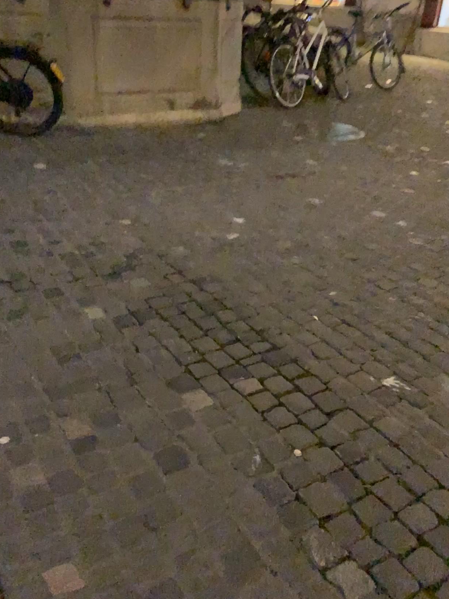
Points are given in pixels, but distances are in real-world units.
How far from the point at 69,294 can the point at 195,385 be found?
0.83 metres

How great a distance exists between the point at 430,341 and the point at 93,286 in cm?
145

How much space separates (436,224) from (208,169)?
5.45 feet

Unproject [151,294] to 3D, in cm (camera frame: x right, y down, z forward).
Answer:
(-32, -2, 254)

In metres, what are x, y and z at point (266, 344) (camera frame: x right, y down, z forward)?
(0.16, 0.17, 2.24)

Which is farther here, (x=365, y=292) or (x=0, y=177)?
(x=0, y=177)

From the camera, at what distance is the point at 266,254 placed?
119 inches

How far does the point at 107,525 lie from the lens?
144 centimetres

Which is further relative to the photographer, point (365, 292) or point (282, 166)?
point (282, 166)

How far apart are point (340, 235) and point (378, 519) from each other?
2.05m

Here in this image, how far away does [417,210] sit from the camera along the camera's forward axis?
3809mm

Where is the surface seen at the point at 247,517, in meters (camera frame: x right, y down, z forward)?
(0.06, 0.57, 1.50)

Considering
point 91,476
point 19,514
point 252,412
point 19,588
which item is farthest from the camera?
point 252,412

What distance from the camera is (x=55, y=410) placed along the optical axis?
1.81m

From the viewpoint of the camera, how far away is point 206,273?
2.78 metres

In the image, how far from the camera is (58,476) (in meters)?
1.58

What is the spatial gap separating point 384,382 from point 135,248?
148 centimetres

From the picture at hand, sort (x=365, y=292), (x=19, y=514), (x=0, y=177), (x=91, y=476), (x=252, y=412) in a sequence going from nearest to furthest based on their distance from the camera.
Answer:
1. (x=19, y=514)
2. (x=91, y=476)
3. (x=252, y=412)
4. (x=365, y=292)
5. (x=0, y=177)

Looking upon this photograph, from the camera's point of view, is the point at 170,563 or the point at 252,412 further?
the point at 252,412

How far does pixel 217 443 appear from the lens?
174 cm

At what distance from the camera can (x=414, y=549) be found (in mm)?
1451

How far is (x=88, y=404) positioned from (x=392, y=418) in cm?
99

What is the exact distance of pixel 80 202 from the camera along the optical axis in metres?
3.51
